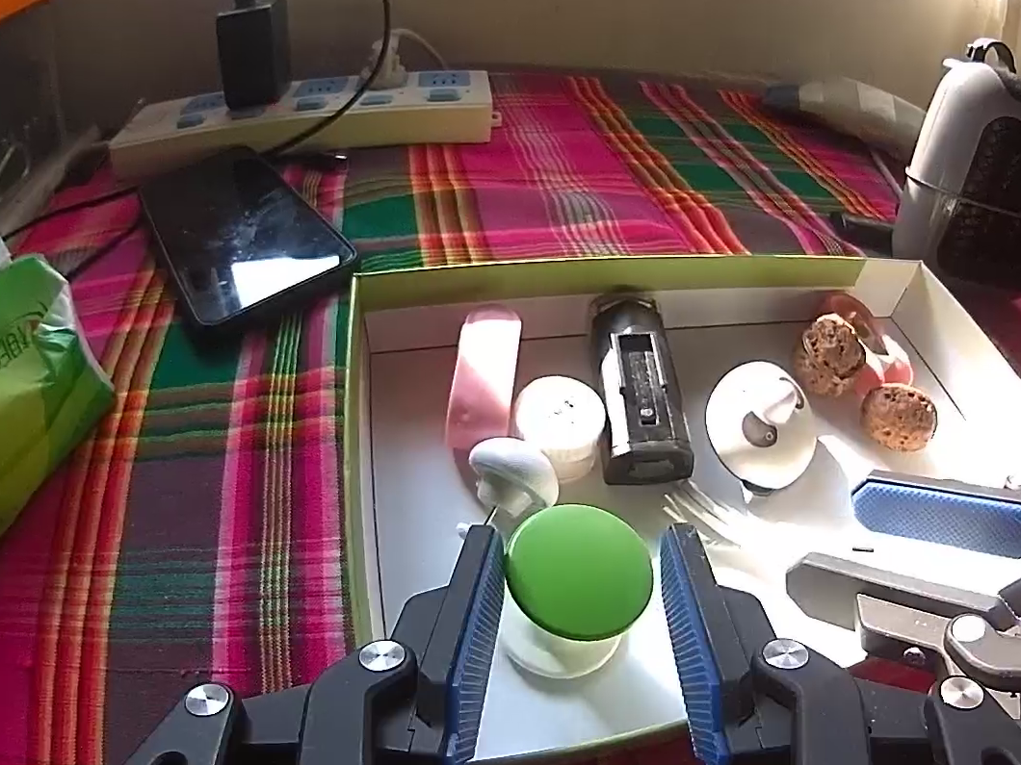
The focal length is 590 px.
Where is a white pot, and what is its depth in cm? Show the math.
Location: (560, 416)
Opposite edges: (528, 383), (597, 458)
Apparent size = √((597 - 528)² + (458 - 383)²) = 102 px
Real size ≈ 3.0 cm
Depth = focal length × real size / apparent size = 590 × 3.0 / 102 = 17.4 cm
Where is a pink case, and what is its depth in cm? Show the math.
Location: (485, 372)
Opposite edges: (452, 380), (514, 386)
Apparent size = √((514 - 452)² + (386 - 380)²) = 62 px
Real size ≈ 1.8 cm
Depth = focal length × real size / apparent size = 590 × 1.8 / 62 = 17.1 cm
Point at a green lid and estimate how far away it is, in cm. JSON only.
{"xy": [579, 572], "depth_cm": 10.4}
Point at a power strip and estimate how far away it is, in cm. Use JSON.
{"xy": [302, 117], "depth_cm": 29.3}
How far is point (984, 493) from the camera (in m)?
0.125
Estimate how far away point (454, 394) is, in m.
0.166
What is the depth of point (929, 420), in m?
0.186
